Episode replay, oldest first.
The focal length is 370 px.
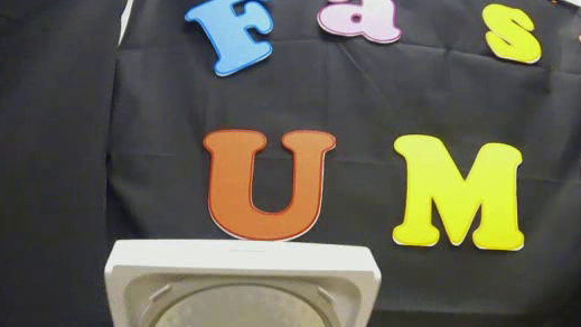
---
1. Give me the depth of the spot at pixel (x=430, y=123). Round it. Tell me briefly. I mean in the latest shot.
81 cm from the camera.
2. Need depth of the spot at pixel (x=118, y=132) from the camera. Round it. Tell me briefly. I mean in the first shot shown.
84 cm from the camera.
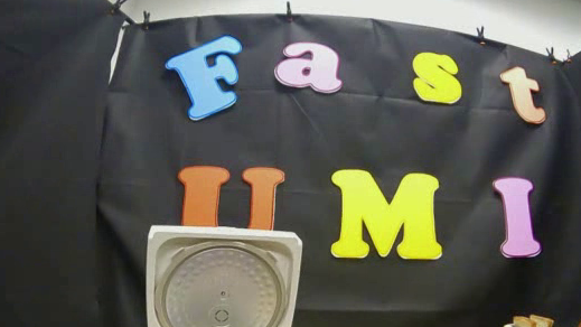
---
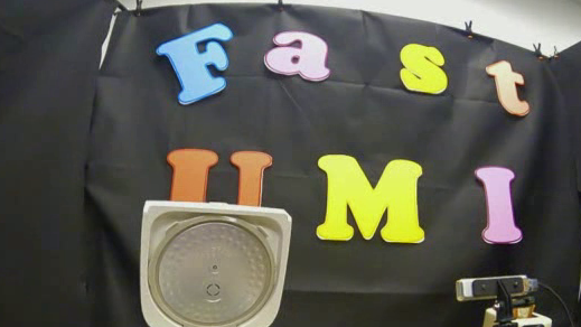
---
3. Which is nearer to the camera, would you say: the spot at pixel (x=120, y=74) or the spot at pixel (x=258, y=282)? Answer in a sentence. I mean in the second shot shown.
The spot at pixel (x=258, y=282) is closer to the camera.
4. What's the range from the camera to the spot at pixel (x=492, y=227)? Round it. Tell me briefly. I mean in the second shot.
Approximately 95 cm.
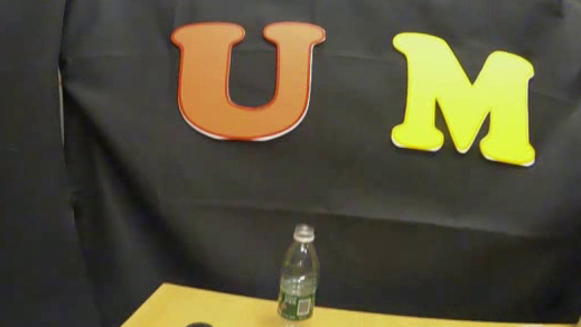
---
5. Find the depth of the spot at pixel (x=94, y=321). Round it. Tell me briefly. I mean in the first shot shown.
Close to 68 cm.
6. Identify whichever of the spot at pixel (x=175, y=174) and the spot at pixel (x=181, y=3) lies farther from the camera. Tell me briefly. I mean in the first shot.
Looks like the spot at pixel (x=181, y=3).
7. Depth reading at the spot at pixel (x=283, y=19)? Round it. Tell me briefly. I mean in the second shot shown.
Depth: 123 cm.
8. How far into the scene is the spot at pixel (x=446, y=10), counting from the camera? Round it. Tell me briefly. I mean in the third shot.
Roughly 139 cm from the viewpoint.
